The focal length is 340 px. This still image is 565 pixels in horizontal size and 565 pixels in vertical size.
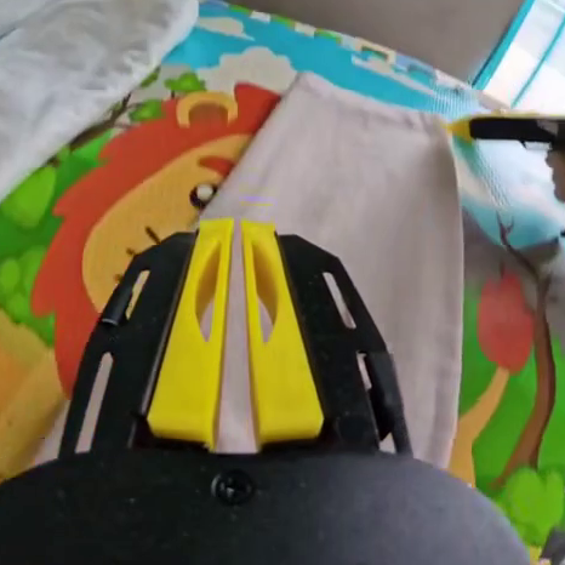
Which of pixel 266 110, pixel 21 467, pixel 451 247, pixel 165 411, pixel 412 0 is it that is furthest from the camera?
pixel 412 0

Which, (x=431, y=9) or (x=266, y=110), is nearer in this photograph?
(x=266, y=110)

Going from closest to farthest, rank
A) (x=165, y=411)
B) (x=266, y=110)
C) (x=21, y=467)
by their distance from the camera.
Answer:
(x=165, y=411), (x=21, y=467), (x=266, y=110)

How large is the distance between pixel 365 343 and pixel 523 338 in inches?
10.60

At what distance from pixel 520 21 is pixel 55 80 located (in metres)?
1.41

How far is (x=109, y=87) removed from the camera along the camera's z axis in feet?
0.94

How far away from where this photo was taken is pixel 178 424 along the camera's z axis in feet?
0.21

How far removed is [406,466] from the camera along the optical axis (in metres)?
0.06

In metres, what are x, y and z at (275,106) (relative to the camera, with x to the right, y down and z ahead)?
(-0.004, -0.186, 0.331)

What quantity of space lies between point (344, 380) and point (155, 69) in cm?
41.7

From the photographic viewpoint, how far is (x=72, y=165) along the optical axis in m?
0.27

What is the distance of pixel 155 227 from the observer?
0.26 m

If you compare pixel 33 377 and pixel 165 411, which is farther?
pixel 33 377

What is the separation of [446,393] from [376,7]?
4.167 ft

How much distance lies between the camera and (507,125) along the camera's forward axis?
0.862 ft

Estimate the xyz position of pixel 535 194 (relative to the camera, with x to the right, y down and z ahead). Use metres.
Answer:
(0.309, -0.090, 0.344)

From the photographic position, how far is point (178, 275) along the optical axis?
0.09 m

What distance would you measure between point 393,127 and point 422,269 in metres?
0.16

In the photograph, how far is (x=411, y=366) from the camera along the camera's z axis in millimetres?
236

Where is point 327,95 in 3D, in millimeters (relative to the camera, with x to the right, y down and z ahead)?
(54, -201, 334)

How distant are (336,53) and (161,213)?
33.1cm

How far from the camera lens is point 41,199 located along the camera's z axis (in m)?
0.25

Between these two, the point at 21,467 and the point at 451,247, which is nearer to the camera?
the point at 21,467
